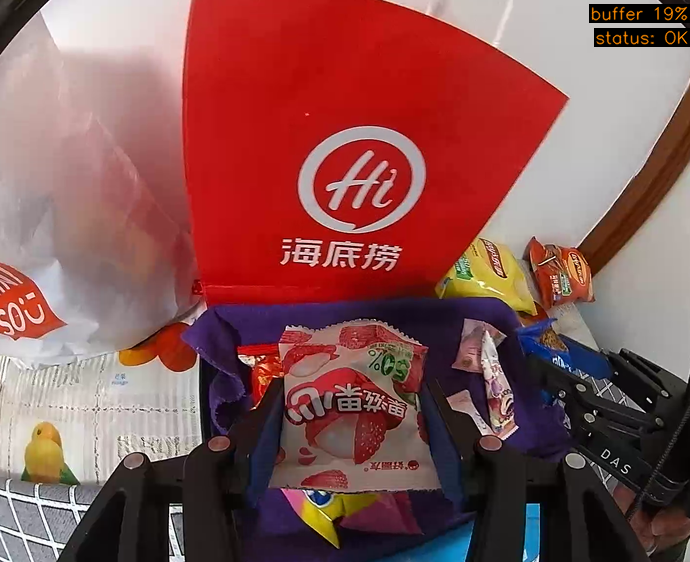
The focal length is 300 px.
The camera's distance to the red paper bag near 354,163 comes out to 18cm.
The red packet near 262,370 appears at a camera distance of 22cm.
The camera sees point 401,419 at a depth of 9cm.
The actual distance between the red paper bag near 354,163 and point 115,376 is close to 26cm.
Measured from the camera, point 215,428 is 18cm away.
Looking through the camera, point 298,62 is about 12cm away.
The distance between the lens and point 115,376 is 20cm.
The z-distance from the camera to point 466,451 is 7cm.
